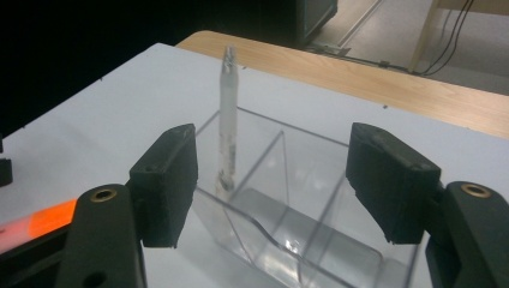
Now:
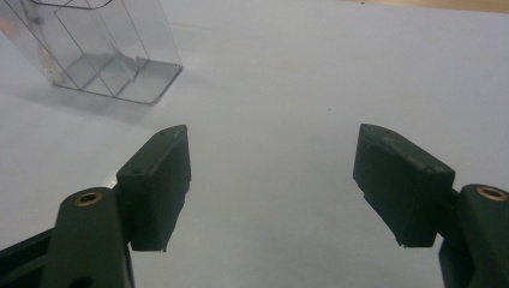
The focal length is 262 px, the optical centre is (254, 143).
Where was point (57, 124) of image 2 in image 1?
out of view
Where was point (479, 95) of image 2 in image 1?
out of view
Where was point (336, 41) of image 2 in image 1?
out of view
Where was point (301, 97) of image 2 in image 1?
out of view
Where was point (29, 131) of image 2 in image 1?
out of view
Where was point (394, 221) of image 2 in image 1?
on the gripper
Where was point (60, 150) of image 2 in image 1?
out of view
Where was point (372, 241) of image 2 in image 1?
out of view
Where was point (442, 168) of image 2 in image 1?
on the gripper
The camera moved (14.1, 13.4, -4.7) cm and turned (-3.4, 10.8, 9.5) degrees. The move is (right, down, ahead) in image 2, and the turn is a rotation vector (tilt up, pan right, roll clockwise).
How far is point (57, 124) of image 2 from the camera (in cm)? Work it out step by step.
Match in image 1: out of view, so can't triangulate
Estimated depth ≈ 22.7 cm
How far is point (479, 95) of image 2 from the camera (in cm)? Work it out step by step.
Match in image 1: out of view, so can't triangulate
Estimated depth ≈ 20.5 cm
